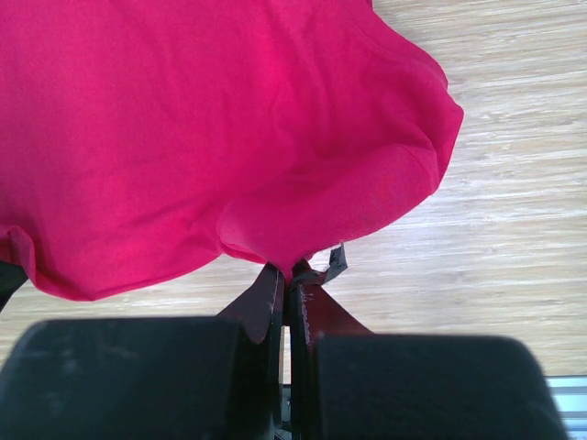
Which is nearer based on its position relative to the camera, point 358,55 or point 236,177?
point 358,55

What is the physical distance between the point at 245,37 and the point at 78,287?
29.0cm

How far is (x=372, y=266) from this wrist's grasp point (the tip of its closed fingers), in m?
0.205

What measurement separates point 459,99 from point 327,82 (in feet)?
0.360

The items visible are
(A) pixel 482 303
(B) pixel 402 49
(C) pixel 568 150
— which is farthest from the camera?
(A) pixel 482 303

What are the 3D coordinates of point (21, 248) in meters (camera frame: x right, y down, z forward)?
(-0.264, 0.028, 0.343)

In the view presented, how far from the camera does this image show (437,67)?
0.272 m

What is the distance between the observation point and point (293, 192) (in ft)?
0.987

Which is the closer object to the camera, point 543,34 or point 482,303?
point 543,34

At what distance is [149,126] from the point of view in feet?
1.039

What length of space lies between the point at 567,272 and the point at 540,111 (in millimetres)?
149

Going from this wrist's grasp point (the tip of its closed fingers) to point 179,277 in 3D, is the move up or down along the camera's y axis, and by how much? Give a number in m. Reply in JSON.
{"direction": "down", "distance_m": 0.040}

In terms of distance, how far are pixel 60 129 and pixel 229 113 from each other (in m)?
0.160

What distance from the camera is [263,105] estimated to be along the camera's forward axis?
0.302 m

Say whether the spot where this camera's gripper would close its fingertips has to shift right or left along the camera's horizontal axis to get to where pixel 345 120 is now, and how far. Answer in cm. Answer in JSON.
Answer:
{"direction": "right", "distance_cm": 4.4}

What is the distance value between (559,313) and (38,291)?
52.2 cm

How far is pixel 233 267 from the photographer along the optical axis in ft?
1.147

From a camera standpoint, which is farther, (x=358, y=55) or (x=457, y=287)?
(x=457, y=287)

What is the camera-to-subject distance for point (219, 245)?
1.097 feet

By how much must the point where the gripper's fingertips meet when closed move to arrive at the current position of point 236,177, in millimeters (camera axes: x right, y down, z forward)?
(-50, -56, 174)

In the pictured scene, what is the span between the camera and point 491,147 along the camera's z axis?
30.2cm

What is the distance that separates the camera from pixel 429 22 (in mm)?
281

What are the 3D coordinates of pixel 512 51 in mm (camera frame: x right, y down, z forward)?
(173, -133, 282)

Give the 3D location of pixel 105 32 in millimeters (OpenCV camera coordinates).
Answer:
(-159, -158, 299)

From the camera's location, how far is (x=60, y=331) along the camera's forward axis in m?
0.034

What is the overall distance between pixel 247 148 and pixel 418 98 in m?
0.146

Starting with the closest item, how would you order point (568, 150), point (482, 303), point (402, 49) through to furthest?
1. point (402, 49)
2. point (568, 150)
3. point (482, 303)
